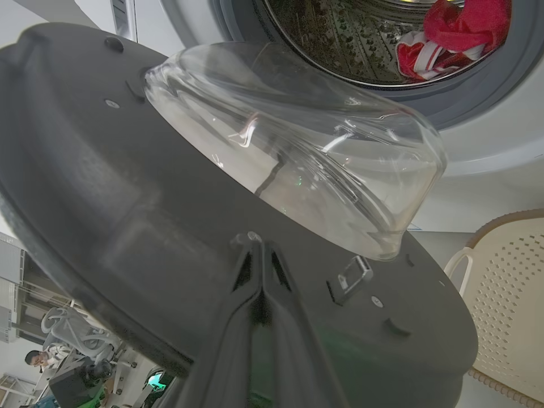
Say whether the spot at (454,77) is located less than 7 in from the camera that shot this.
no
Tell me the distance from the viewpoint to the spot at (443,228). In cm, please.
62 cm
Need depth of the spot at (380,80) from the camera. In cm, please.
46 cm
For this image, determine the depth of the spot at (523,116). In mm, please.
294 mm
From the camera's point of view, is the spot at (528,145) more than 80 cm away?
no
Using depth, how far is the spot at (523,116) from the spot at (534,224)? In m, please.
0.18 m
